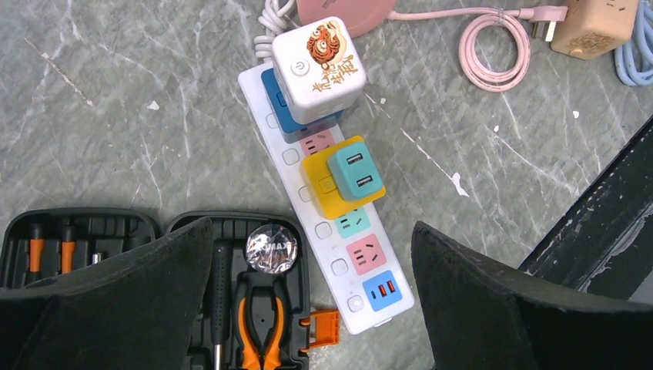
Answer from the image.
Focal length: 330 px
Operator: hey, quick one: if someone slid the white cube @ (320,76) over to the white power strip, would it be getting closer to the camera or farther from it?
Robot: farther
Operator: To put the black tool case @ (114,230) where the white power strip is, should it go right or left in the photo?
Robot: right
Operator: hand right of the blue USB block @ (352,167)?
Robot: no
Operator: Keeping the white cube @ (320,76) where it is, which way must the black tool case @ (114,230) be moved to reach it, right or left?
Robot: right
